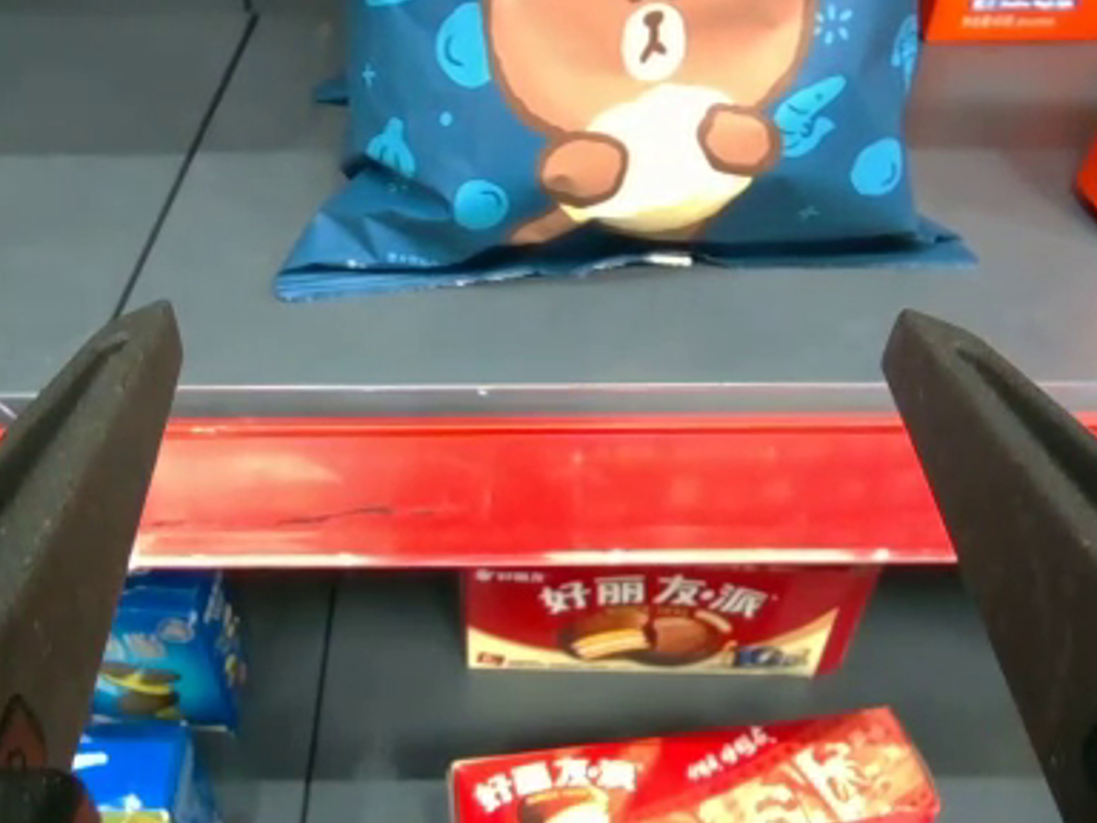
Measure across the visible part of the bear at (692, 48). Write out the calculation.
Physical size ~ 8.1 cm
Edges: (489, 48), (807, 48)
Apparent size = 807 - 489 = 318 px
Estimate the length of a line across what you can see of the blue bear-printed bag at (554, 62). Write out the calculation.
Physical size ~ 15.6 cm
Edges: (346, 74), (919, 42)
Apparent size = sqrt((919 - 346)**2 + (74 - 42)**2) = 574 px
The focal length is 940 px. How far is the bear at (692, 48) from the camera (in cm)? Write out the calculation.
Depth = focal length * physical size / apparent size = 940 * 8.1 / 318 = 23.9 cm
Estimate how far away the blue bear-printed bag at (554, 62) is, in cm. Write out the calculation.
Depth = focal length * physical size / apparent size = 940 * 15.6 / 574 = 25.5 cm
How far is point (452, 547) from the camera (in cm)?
24.7
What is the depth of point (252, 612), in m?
0.59
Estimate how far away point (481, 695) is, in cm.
55.5
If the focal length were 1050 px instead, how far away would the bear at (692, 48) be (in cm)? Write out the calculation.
Depth = focal length * physical size / apparent size = 1050 * 8.1 / 318 = 26.7 cm
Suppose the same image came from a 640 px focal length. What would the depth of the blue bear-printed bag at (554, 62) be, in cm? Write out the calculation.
Depth = focal length * physical size / apparent size = 640 * 15.6 / 574 = 17.4 cm
